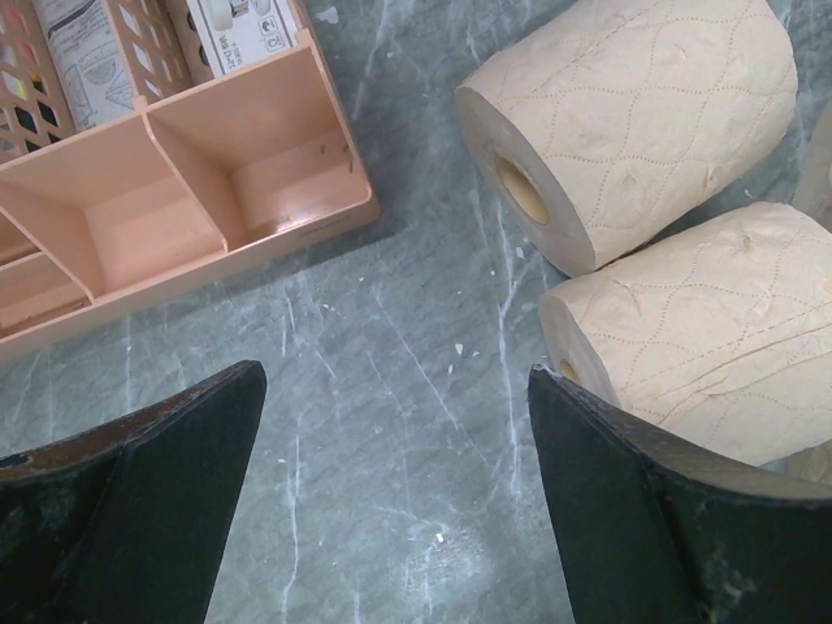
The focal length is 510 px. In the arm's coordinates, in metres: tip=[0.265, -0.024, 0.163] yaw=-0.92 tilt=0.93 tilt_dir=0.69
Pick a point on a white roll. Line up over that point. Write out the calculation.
White roll: at (633, 107)
Where the gripper would land: (434, 363)
Offset right in the picture ≈ 0.081 m
Offset up in the picture ≈ 0.105 m
Picture right, in the arm's axes = (cos(yaw), sin(yaw)) = (cos(-0.92), sin(-0.92)) = (0.606, -0.796)
Picture up, in the arm's axes = (-sin(yaw), cos(yaw)) = (0.796, 0.606)
Move = offset right * picture right + offset up * picture up = 0.081 * (0.606, -0.796) + 0.105 * (0.796, 0.606) = (0.133, -0.001) m
Target = tip + move = (0.265, -0.024) + (0.133, -0.001) = (0.398, -0.025) m
Length of the move = sqrt(0.133^2 + (-0.001)^2) = 0.133 m
Lined up before the move (within 0.02 m)? 0.133 >= 0.02, so no
